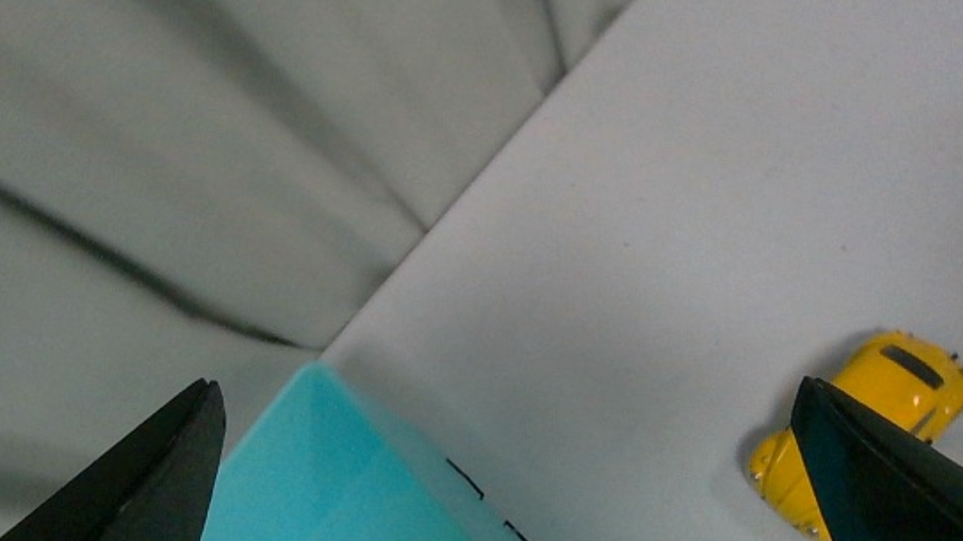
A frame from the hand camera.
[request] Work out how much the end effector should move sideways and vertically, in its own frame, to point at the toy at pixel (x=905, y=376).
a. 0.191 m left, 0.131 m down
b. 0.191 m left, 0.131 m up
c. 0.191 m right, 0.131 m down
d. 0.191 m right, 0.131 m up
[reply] c
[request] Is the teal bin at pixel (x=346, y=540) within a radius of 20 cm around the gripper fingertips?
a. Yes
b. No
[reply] b
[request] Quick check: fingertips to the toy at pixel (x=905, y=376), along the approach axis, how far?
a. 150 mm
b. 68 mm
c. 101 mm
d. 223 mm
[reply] a
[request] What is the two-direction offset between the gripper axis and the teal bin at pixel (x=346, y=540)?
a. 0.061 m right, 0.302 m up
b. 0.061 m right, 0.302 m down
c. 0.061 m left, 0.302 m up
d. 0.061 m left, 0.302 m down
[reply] d
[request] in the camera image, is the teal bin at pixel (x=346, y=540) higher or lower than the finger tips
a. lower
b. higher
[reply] a
